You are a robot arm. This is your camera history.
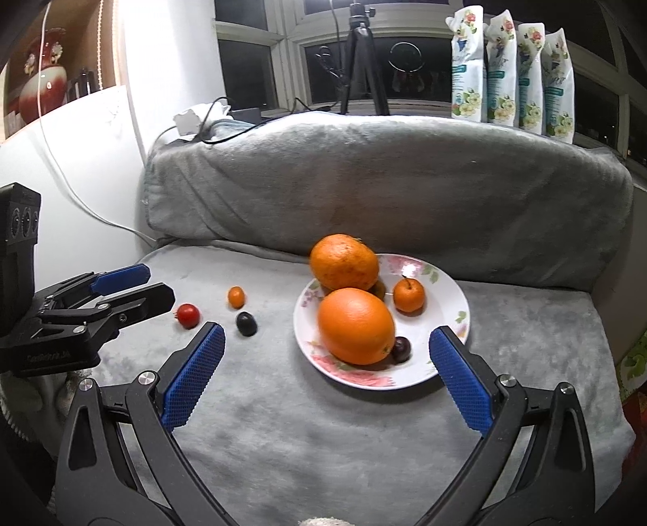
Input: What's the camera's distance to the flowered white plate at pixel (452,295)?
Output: 24.4 cm.
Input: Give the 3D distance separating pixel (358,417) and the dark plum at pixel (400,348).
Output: 7.4 cm.
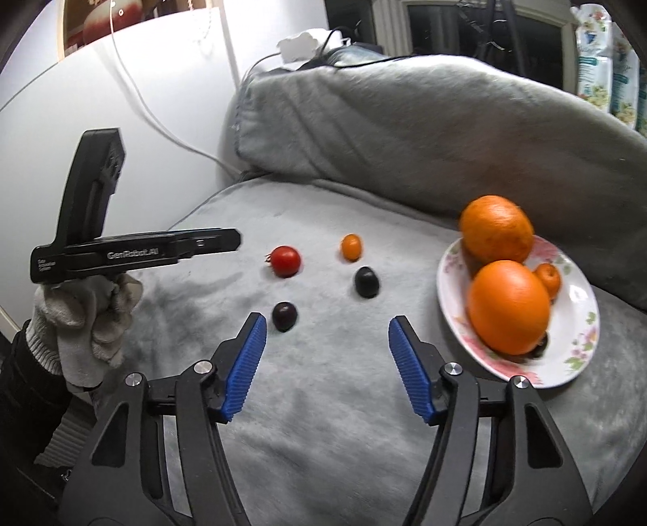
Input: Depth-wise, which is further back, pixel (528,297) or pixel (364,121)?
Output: Pixel (364,121).
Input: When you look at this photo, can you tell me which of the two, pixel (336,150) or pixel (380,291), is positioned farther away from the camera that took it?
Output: Pixel (336,150).
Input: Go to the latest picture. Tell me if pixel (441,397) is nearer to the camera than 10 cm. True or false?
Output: True.
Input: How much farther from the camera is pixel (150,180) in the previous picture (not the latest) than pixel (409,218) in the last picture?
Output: 9.8 cm.
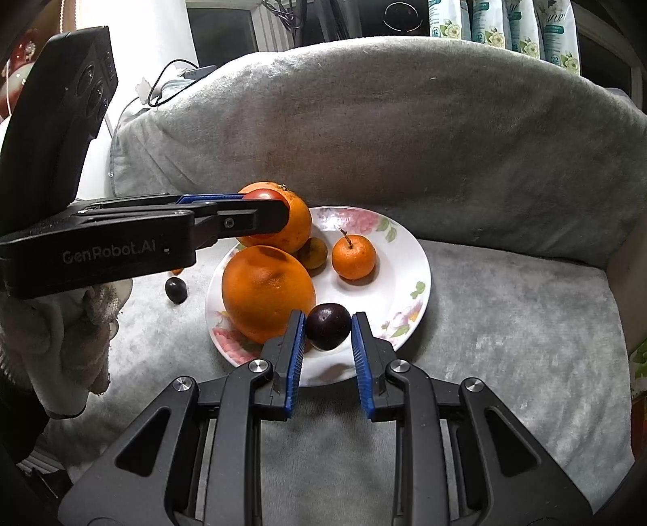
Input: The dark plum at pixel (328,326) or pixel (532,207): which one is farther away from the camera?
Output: Pixel (532,207).
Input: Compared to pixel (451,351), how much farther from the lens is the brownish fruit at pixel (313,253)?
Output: 6.7 cm.
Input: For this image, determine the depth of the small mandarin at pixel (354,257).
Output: 19.7 cm.
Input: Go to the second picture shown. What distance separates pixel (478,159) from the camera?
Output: 20.5 cm.
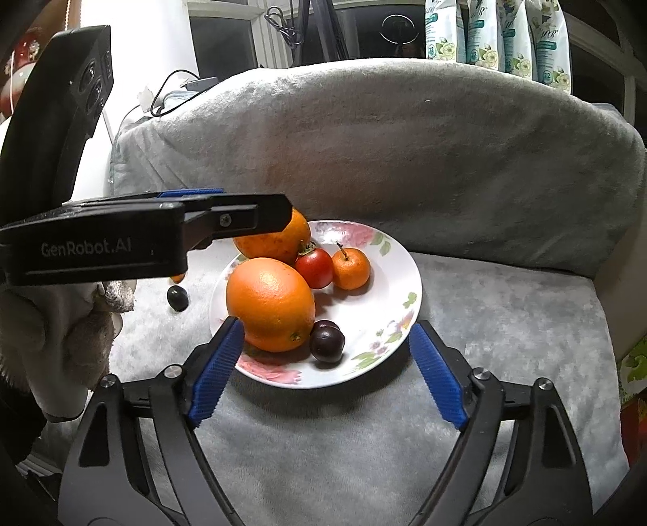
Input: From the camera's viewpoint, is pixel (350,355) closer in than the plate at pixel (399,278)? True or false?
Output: True.
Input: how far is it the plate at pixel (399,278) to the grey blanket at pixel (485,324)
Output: 8.9 cm.
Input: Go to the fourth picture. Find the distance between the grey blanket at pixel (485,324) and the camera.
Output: 17.6 cm.
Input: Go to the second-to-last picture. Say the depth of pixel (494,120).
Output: 14.1 cm.
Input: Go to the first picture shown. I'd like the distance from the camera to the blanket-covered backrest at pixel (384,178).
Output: 25.7 cm.
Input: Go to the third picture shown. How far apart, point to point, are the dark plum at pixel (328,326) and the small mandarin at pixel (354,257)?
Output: 9.3 cm.
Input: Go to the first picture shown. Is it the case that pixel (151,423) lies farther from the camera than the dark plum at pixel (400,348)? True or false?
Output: False.
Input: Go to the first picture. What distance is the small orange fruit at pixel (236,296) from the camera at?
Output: 30.6 cm.
